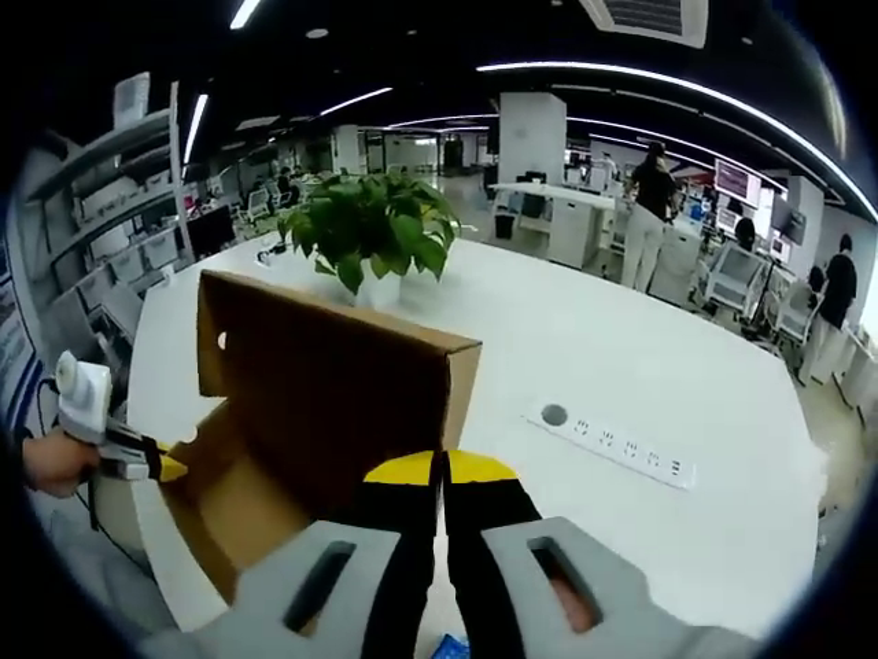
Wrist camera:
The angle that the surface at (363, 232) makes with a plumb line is 3°.
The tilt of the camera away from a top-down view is 56°.
